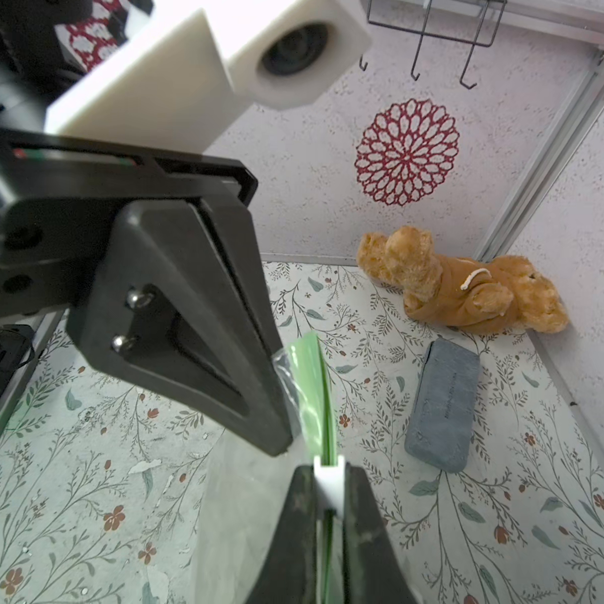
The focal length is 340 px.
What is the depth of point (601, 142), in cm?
50.0
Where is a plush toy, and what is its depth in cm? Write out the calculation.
Pixel: (466, 294)
Endpoints: (357, 257), (566, 314)
Apparent size = sqrt((566 - 357)^2 + (314 - 257)^2) = 217 px
Actual size ≈ 31.1 cm
Distance = focal length * actual size / apparent size = 340 * 31.1 / 217 = 48.7 cm
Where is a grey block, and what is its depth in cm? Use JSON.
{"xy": [440, 429], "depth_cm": 40.2}
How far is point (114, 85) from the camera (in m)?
0.088
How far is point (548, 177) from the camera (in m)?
0.578
